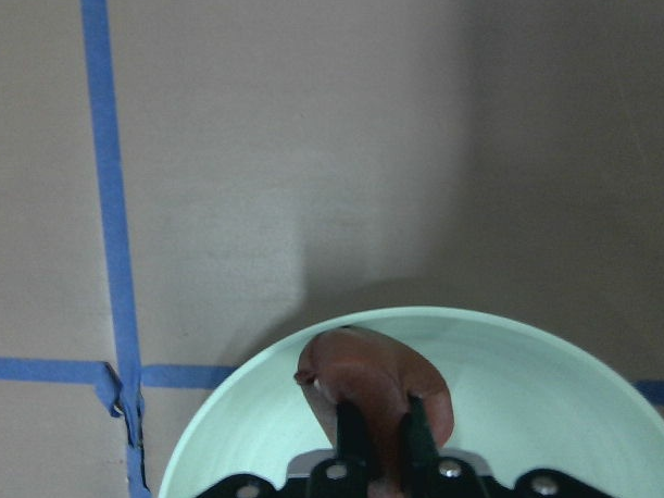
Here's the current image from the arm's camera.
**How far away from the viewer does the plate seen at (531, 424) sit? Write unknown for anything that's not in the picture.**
186 mm.

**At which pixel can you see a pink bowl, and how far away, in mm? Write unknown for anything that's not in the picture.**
unknown

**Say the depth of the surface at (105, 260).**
199 mm.

